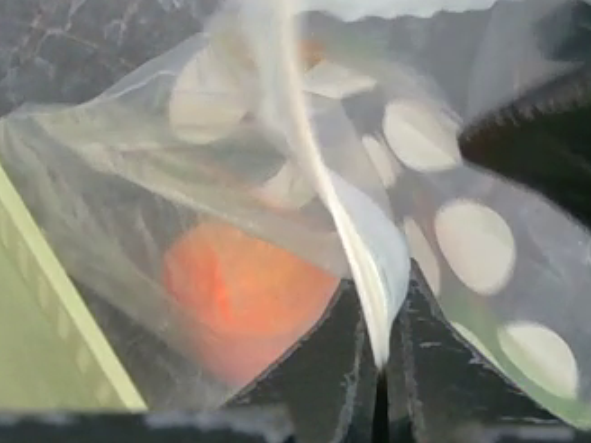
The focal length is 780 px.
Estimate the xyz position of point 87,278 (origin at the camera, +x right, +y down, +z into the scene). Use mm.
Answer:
(-91, 25, 362)

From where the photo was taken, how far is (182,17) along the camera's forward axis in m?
0.403

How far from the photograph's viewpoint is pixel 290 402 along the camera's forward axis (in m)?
0.082

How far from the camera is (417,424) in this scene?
0.240ft

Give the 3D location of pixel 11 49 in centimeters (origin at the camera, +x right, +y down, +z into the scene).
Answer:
(-13.1, -8.1, 37.8)

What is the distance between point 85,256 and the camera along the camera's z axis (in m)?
0.362

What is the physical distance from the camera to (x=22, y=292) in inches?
13.80

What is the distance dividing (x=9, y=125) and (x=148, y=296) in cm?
9.8

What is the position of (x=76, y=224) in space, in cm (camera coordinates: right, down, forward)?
(-9.6, 0.1, 36.2)

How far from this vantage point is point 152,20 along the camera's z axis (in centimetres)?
39.9

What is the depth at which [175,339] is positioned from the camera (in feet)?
1.198

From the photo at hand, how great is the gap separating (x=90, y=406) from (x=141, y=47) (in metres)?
0.171

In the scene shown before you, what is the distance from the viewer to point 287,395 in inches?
3.34

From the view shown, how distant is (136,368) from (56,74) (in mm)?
142

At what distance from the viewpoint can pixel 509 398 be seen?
8.1cm
